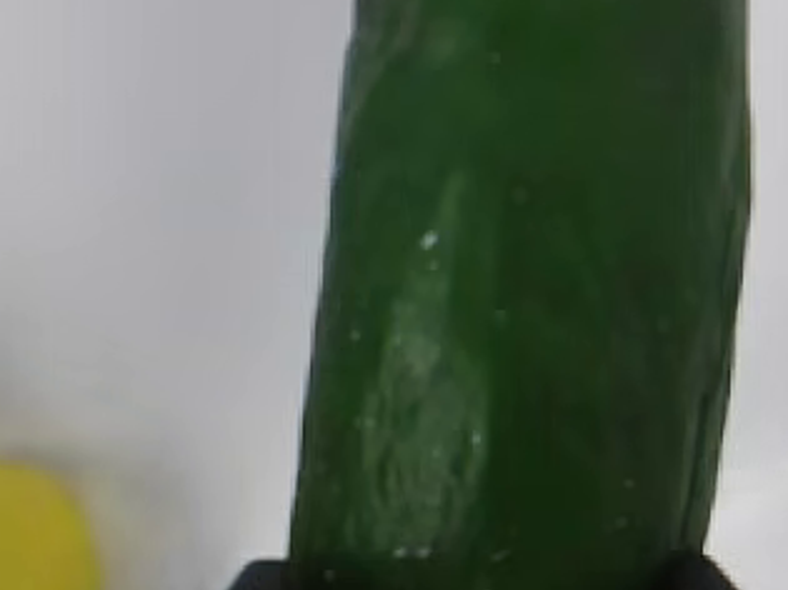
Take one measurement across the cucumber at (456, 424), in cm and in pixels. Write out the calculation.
Physical size ≈ 4.2 cm
Endpoints: (306, 408), (718, 454)
Apparent size = √((718 − 306)² + (454 − 408)²) = 415 px
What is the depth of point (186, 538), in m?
0.26
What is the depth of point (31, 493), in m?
0.23
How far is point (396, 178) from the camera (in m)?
0.11
